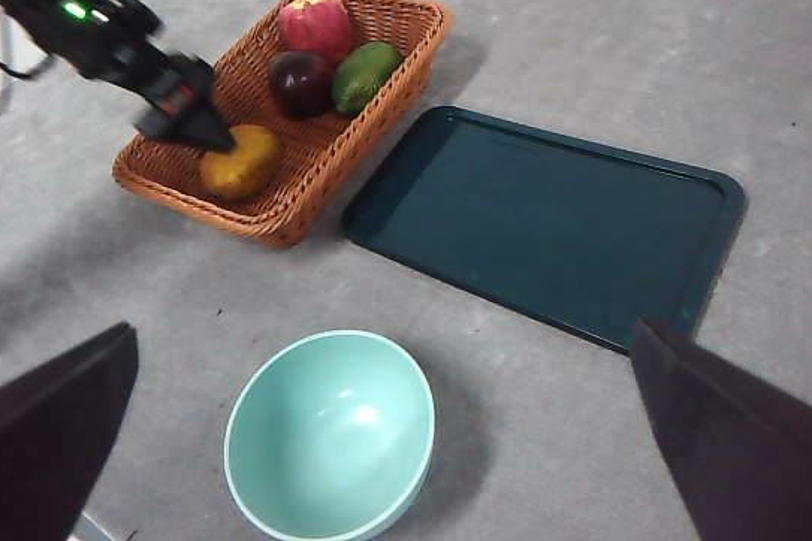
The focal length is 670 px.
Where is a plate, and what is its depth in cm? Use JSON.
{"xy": [545, 218], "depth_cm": 50.4}
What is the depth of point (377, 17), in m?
0.66
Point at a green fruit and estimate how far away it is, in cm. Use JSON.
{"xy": [368, 75], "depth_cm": 58.4}
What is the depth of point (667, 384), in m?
0.11
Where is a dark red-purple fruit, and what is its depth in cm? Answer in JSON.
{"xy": [299, 82], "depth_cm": 59.5}
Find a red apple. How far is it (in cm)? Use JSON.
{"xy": [316, 23], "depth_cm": 63.3}
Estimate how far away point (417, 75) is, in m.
0.60
